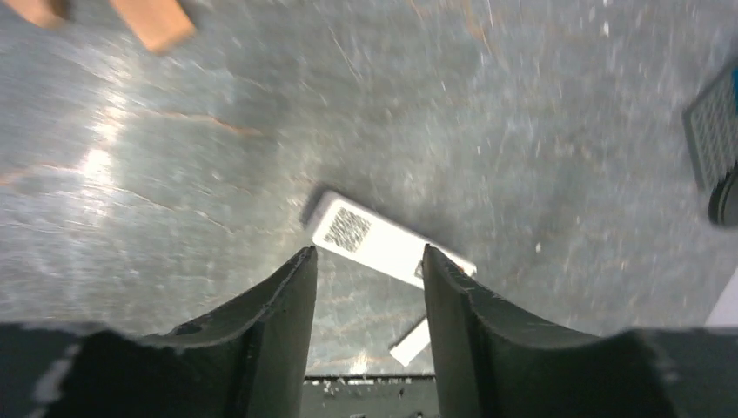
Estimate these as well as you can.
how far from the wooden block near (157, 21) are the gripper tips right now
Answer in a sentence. The distance separating the wooden block near (157, 21) from the fingertips is 14.9 cm.
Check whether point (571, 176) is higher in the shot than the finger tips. Yes.
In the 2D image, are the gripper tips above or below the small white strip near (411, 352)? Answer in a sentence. The gripper tips appear above the small white strip near (411, 352) in the 2D image.
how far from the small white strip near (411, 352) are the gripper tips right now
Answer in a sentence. The distance separating the small white strip near (411, 352) from the fingertips is 23.2 cm.
